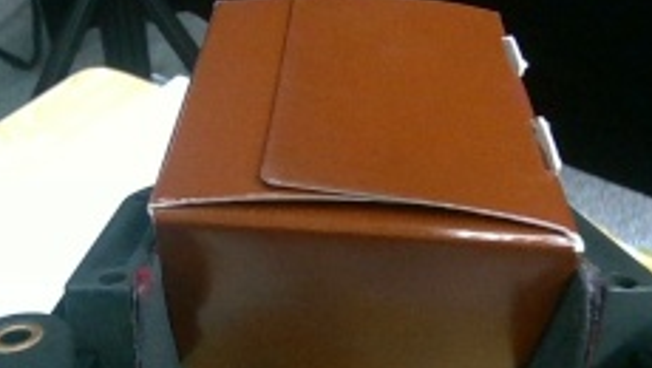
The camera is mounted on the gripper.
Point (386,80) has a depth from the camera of 101 mm.
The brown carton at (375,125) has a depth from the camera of 90 mm.
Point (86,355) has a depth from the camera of 72 mm.
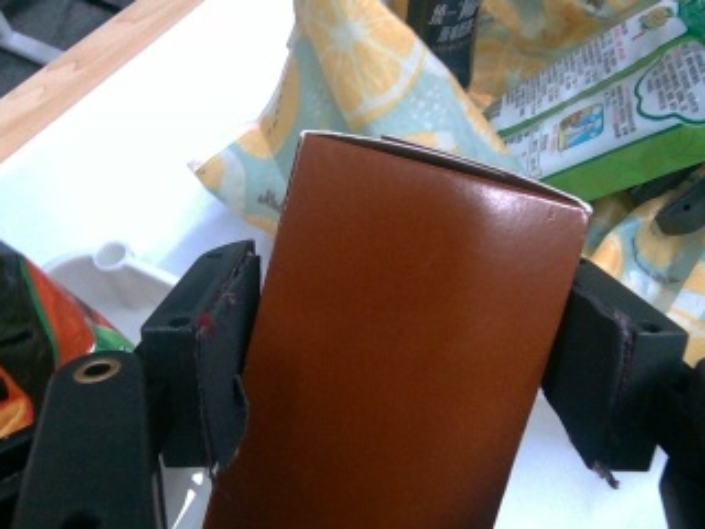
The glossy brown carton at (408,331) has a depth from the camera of 80 mm.
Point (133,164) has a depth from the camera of 299 mm.
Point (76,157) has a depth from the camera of 303 mm.
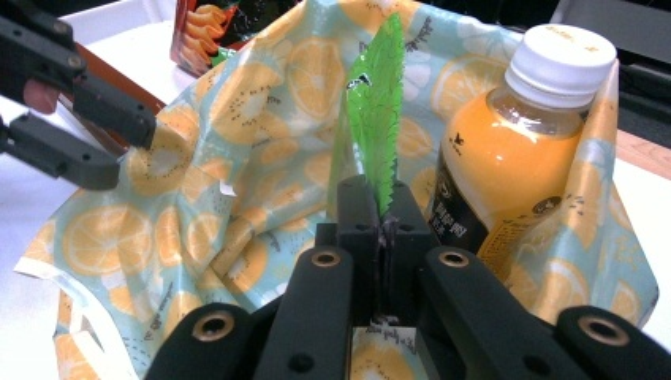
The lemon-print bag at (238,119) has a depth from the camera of 189 mm.
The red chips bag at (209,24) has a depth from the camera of 308 mm.
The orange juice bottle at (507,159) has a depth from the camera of 128 mm.
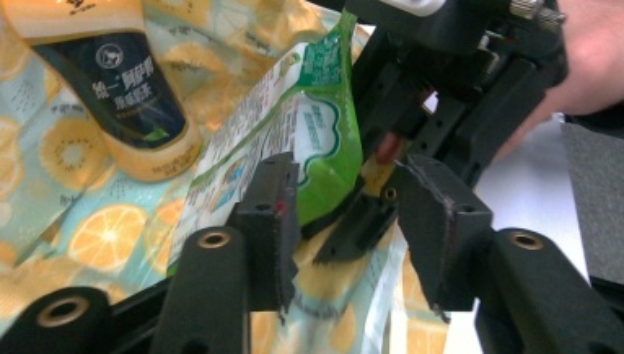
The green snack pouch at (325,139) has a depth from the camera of 131 mm.
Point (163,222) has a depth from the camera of 222 mm.
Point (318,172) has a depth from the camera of 122 mm.
